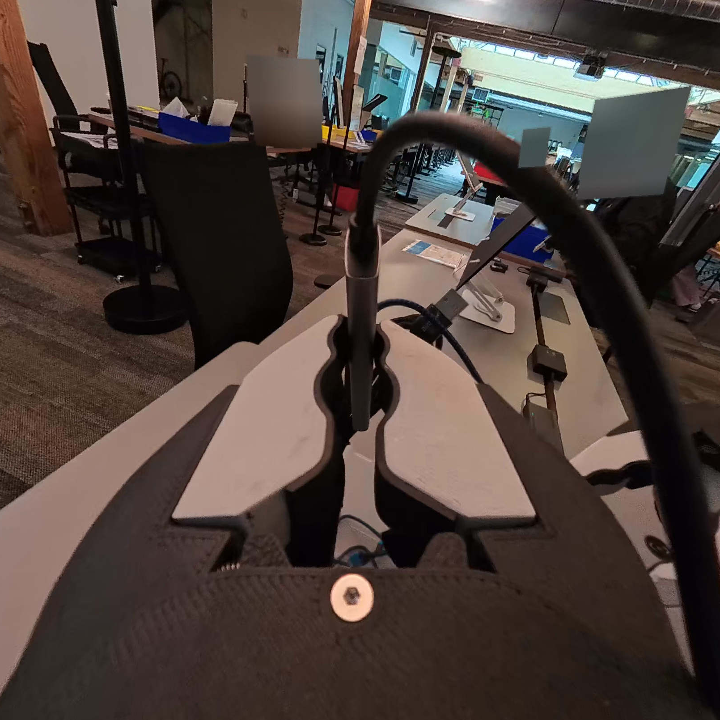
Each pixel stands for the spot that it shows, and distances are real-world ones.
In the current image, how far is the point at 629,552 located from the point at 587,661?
2.2cm

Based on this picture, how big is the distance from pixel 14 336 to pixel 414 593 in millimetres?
2083

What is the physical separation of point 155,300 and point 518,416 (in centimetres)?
206.3

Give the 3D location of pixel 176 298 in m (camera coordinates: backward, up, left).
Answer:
(-1.868, 0.328, 0.945)

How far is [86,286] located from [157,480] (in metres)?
2.384

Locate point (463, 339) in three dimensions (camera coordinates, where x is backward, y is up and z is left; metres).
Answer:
(-0.909, 0.057, -0.266)

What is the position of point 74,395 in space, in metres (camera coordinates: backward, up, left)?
(-1.356, -0.125, 1.054)

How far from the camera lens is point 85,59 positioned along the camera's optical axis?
3655 millimetres

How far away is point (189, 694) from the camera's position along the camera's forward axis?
4.4cm

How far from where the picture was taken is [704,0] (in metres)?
3.591

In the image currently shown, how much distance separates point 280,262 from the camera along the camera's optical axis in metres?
1.014

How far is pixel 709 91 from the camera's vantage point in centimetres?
469.8

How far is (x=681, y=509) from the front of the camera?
49mm

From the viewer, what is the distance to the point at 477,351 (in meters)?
0.867

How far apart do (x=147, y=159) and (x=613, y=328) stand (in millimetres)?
718

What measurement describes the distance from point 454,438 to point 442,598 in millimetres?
34

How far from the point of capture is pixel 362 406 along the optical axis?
0.133m

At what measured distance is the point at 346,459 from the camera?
19.32 inches
